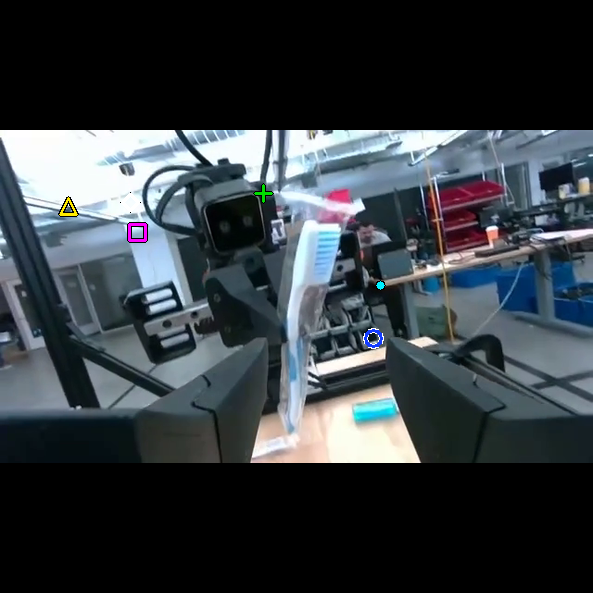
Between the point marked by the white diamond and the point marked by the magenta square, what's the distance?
1.4 feet.
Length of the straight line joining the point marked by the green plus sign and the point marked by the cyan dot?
6.9 feet.
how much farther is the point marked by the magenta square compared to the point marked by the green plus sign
13.9 feet.
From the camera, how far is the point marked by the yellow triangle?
13.5 feet.
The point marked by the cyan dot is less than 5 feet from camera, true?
No.
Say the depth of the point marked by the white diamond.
14.4 feet.
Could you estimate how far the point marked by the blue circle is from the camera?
7.7 feet.
